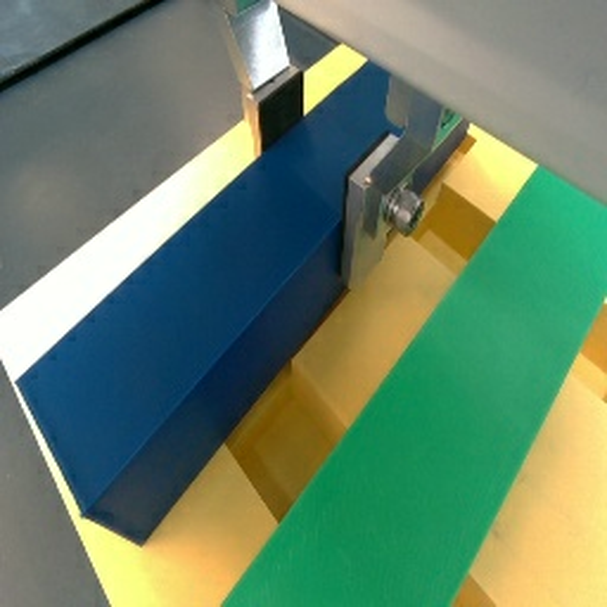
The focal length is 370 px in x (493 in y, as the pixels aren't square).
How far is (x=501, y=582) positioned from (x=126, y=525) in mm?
111

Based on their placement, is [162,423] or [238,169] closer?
[162,423]

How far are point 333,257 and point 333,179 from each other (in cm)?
2.3

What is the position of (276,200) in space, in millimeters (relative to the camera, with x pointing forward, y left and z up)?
(138, 8, 29)

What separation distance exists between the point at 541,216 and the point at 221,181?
136 mm

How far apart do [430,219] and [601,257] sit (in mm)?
81

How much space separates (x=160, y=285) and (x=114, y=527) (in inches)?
2.19

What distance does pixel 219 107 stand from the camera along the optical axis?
295 millimetres

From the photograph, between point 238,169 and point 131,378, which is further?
point 238,169

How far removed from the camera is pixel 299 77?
0.149 meters

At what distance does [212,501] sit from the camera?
0.386 ft

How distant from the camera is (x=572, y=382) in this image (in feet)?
0.433

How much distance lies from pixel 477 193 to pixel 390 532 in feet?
0.442

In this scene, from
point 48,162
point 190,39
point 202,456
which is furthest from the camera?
point 190,39

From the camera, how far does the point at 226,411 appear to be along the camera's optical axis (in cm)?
12.9

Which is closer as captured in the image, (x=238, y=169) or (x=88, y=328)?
(x=88, y=328)

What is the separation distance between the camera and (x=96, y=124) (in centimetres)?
28.9

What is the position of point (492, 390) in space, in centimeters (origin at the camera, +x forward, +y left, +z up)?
(10.3, -5.5, -1.8)

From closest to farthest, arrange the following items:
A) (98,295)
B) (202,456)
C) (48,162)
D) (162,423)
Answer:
(162,423), (202,456), (98,295), (48,162)

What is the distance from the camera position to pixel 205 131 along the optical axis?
28.3cm

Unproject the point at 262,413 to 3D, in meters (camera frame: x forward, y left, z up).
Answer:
(0.144, 0.014, -0.032)

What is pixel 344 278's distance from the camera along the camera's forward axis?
0.482 ft

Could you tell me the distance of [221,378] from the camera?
11.5 centimetres
